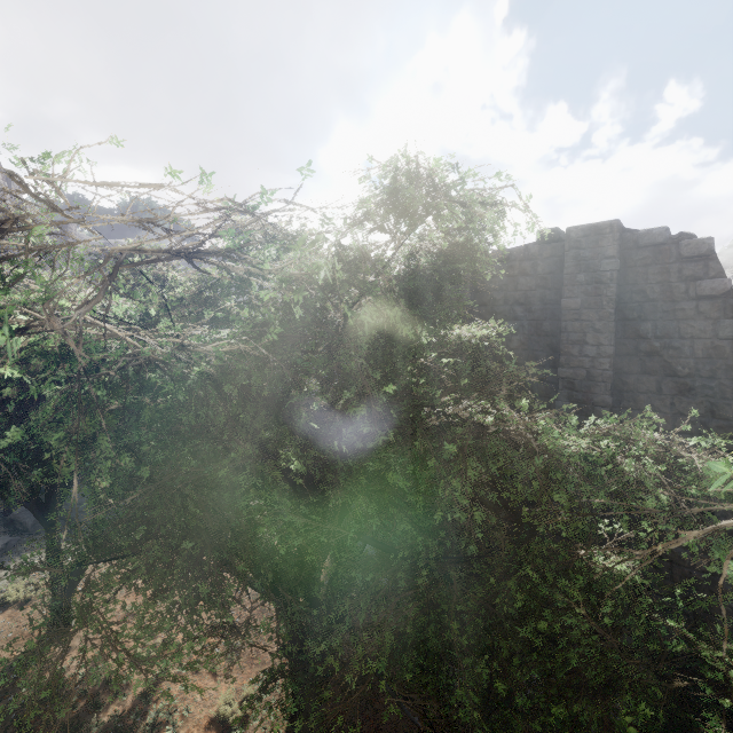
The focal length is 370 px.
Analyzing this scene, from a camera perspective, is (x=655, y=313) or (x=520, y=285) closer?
(x=655, y=313)

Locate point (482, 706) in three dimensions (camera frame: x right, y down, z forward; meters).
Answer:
(1.11, 3.23, 3.49)

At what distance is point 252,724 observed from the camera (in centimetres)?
855

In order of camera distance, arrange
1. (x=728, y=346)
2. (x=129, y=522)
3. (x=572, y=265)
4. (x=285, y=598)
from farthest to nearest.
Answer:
(x=572, y=265)
(x=728, y=346)
(x=285, y=598)
(x=129, y=522)

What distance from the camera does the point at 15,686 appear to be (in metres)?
8.80

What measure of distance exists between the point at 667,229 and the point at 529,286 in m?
3.51

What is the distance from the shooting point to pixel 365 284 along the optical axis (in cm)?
257

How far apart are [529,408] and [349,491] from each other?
9.16 meters

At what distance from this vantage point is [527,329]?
38.4ft

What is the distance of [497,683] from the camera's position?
3541 millimetres

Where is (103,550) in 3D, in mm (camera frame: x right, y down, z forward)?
(-3628, 2537, 5059)

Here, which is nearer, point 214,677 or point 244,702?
point 244,702

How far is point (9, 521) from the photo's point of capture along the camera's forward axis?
14727 millimetres

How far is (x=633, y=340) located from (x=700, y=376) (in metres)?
1.61

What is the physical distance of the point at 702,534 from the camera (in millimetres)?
1140

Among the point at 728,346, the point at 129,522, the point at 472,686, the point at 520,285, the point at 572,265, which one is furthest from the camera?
the point at 520,285

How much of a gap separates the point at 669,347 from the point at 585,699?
8783mm

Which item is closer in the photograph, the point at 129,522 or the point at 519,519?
the point at 129,522

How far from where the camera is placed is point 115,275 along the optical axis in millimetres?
1746

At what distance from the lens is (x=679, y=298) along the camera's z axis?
915cm

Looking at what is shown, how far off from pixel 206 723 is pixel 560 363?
12.7 metres

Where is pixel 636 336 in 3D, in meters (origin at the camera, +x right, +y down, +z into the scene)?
(7.19, -0.81, 9.77)

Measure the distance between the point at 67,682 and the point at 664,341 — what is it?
1716 centimetres
